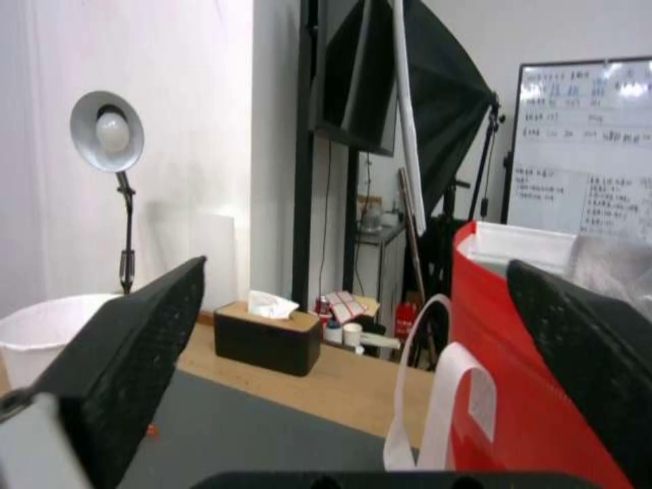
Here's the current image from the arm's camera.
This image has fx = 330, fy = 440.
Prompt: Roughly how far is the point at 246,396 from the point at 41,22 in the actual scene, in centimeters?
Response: 109.8 cm

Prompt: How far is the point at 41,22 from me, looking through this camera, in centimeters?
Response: 100.8 cm

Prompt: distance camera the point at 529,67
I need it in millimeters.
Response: 2070 mm

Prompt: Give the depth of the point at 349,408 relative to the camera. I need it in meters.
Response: 0.622 m

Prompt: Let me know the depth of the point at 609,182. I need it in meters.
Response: 1.970 m

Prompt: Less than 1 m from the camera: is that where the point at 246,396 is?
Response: Yes

